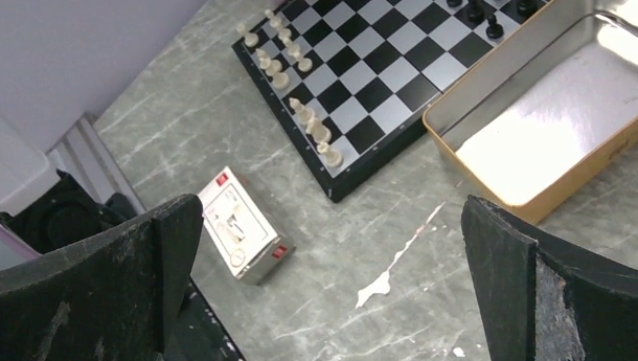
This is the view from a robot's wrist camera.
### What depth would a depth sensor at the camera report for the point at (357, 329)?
14.8 in.

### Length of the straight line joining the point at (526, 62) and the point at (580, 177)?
4.9 in.

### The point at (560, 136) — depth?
13.9 in.

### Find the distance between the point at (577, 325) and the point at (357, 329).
12.5 in.

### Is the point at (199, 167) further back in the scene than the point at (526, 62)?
Yes.

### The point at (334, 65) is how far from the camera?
19.0 in.

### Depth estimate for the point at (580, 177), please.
12.4 in.

